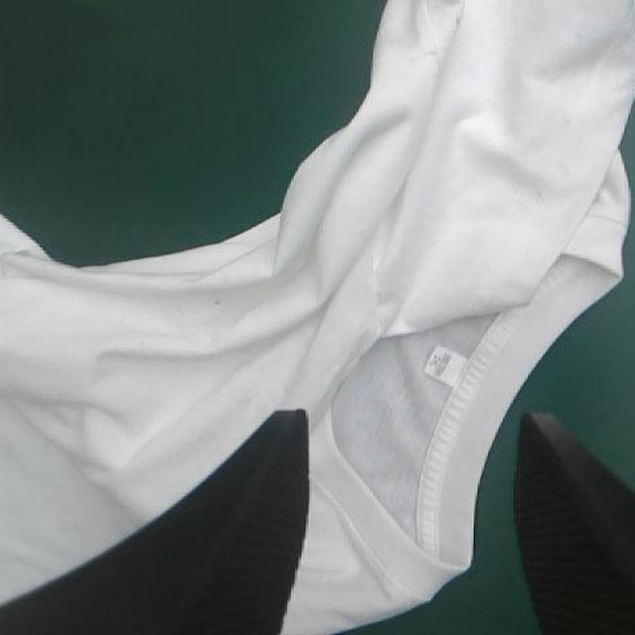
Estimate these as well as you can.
1. how far is the collar @ 472,397 off the gripper centerline, left or right, in meters?
Right: 0.029 metres.
2. How far forward, along the gripper's axis, is the collar @ 472,397 from the tips of the jaws, in meters?
0.154 metres.
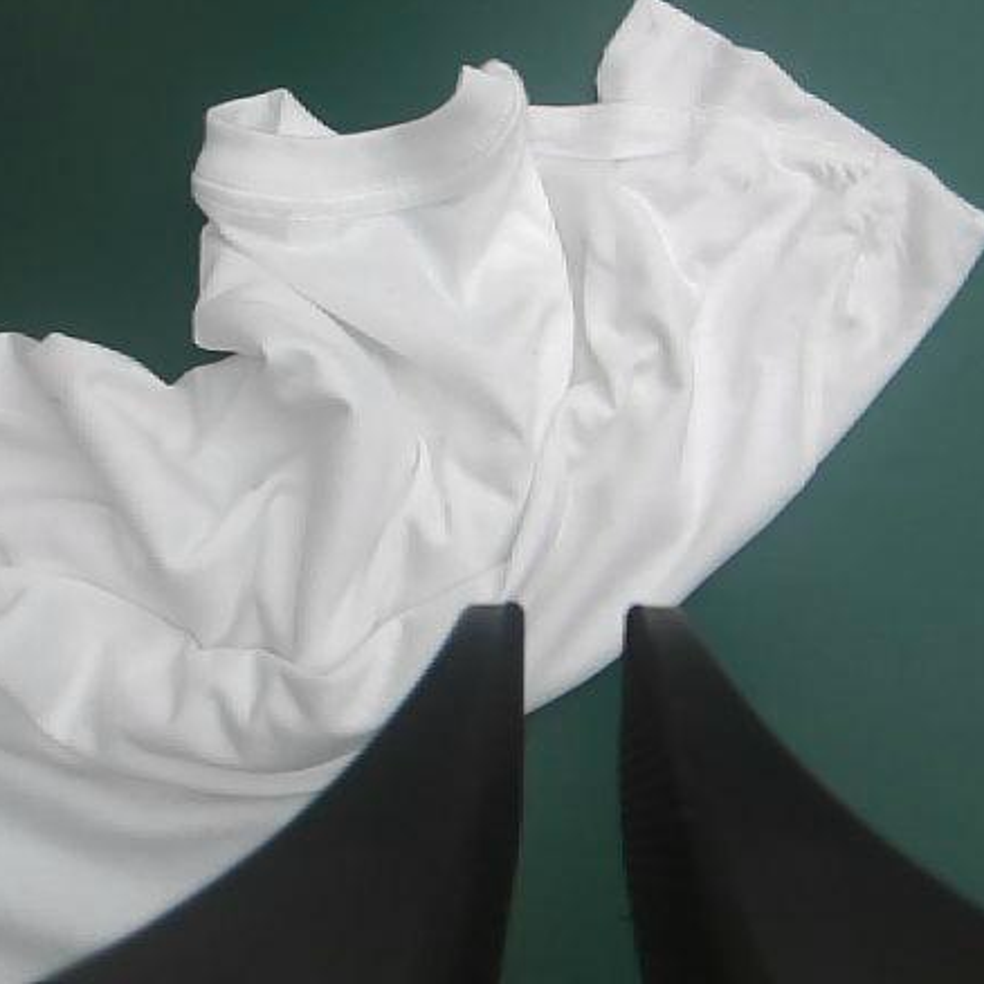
3. how far is the collar @ 362,156 off the gripper centerline, left or right, in meters?
Left: 0.067 metres.
4. How far forward, along the gripper's axis, is the collar @ 362,156 from the tips of the jaws, in meters?
0.268 metres.
